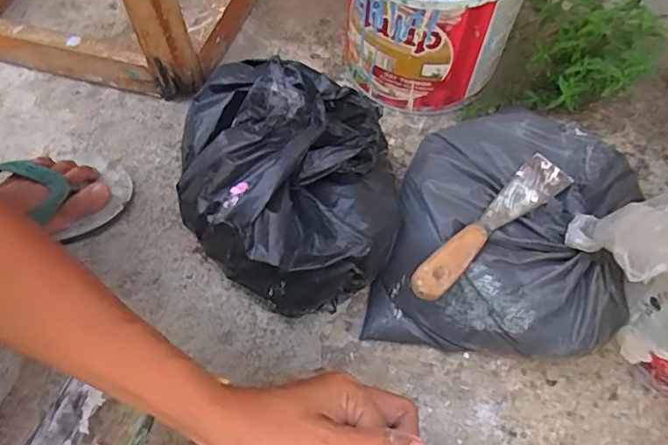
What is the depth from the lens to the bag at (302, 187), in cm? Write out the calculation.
Opposite edges: (284, 58), (284, 316)
Physical size parallel to the image plane ≈ 23.4 cm
Apparent size = 316 - 58 = 258 px
Focal length ≈ 570 px
Depth = focal length × physical size / apparent size = 570 × 23.4 / 258 = 51.7 cm
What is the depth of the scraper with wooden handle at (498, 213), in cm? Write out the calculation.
Opposite edges: (411, 290), (556, 165)
Physical size parallel to the image plane ≈ 15.5 cm
Apparent size = √((556 - 411)² + (290 - 165)²) = 191 px
Depth = focal length × physical size / apparent size = 570 × 15.5 / 191 = 46.3 cm
